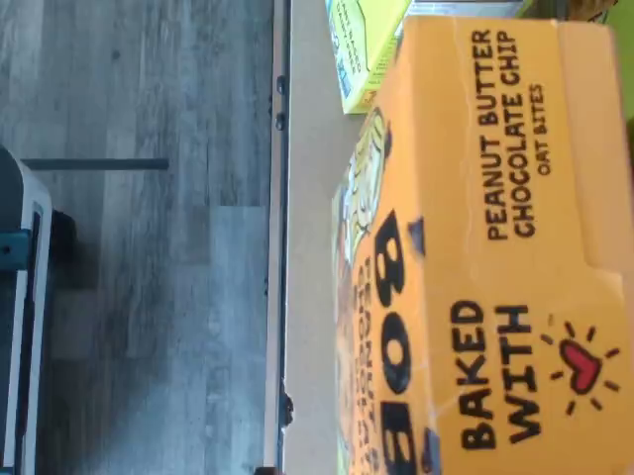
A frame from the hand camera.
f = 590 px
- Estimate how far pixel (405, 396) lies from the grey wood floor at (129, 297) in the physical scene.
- 89.4 cm
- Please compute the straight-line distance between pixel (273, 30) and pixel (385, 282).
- 97.8 cm
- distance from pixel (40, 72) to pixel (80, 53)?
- 7.4 cm
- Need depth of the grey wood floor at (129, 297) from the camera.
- 95.7 cm
